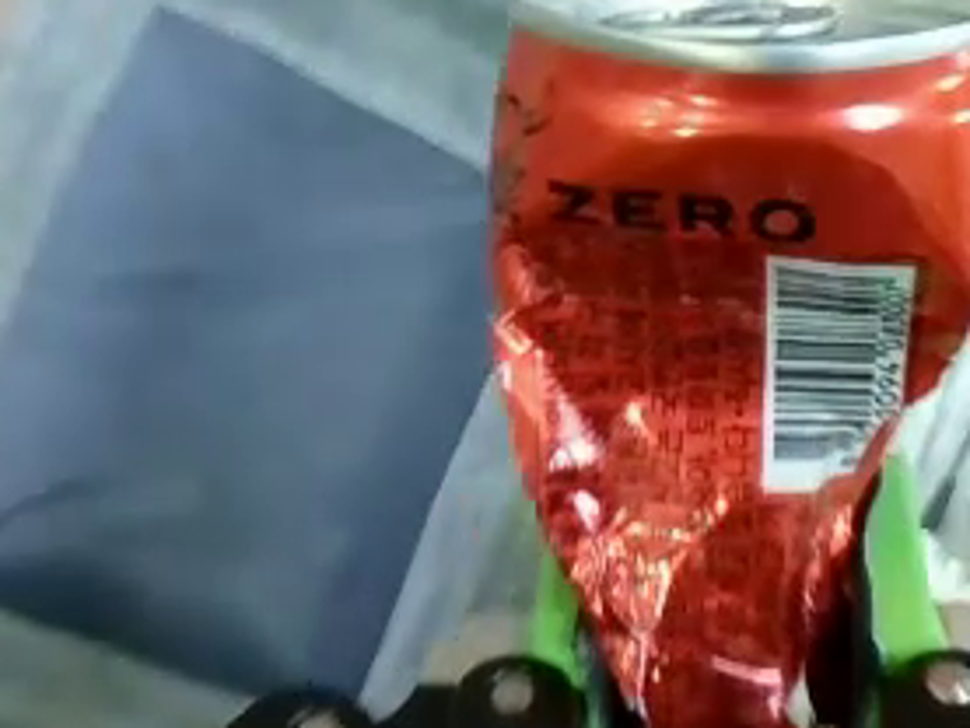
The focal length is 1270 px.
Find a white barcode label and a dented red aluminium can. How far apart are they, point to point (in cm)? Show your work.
White barcode label: pixel (838, 316), depth ~ 11.3 cm
Dented red aluminium can: pixel (744, 159), depth ~ 10.8 cm
Difference across the image ~ 1.6 cm
Depth difference = 11.3 - 10.8 = 0.5 cm
Distance = sqrt(difference across the image**2 + depth difference**2) = sqrt(1.6**2 + 0.5**2) = 1.7 cm
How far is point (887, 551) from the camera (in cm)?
12.6
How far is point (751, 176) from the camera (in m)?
0.11
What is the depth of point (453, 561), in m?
0.43
